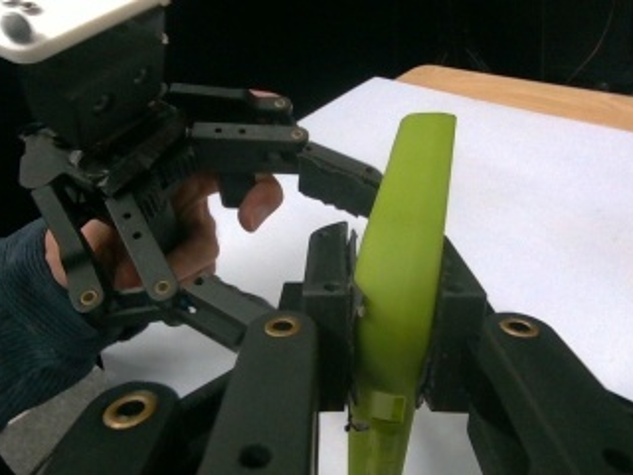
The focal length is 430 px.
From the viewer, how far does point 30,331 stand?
22.8cm

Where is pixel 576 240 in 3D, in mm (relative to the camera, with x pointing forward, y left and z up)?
(318, -198, -2)

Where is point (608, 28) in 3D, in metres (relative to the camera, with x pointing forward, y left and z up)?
(1.317, -0.926, 0.662)

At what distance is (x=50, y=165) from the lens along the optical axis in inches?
6.42

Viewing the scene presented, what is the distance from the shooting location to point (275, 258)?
419 mm

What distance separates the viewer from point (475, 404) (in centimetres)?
7.3

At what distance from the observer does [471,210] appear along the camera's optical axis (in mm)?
378

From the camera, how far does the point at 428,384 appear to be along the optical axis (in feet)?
0.270

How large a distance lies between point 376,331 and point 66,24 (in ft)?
0.383

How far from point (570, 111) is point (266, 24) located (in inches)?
35.90

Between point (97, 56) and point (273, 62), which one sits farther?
point (273, 62)

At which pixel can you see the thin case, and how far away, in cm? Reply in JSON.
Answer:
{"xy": [408, 189], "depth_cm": 9.8}

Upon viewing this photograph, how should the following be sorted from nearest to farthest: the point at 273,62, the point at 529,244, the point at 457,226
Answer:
the point at 529,244, the point at 457,226, the point at 273,62

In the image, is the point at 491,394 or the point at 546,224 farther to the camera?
the point at 546,224

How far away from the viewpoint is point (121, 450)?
51 mm

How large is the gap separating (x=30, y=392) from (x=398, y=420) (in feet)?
0.773

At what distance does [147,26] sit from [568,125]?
0.425 m

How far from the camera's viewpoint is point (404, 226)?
88 millimetres
